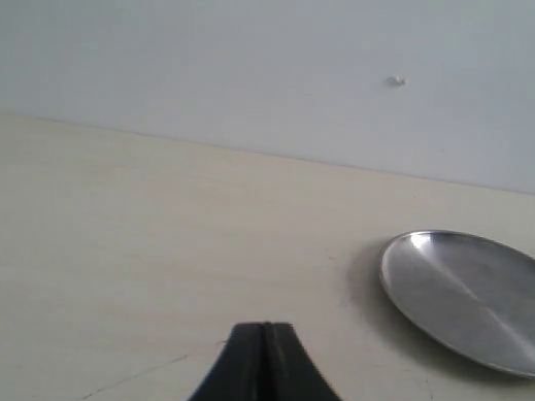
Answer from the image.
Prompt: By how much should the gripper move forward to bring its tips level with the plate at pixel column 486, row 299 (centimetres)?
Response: 32.7 centimetres

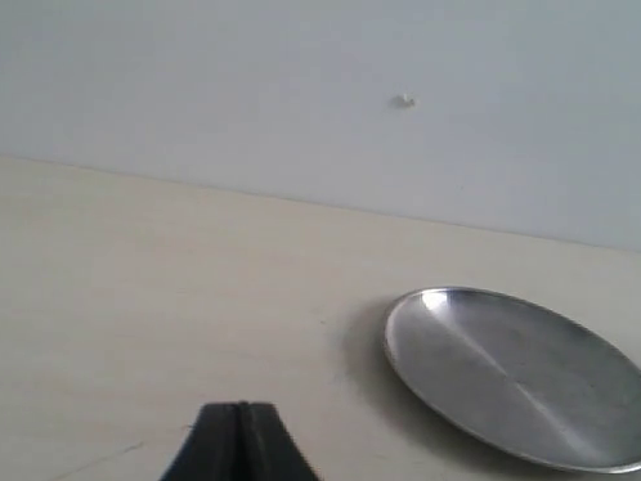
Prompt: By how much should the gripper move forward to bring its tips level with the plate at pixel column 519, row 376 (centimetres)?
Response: 32.4 centimetres

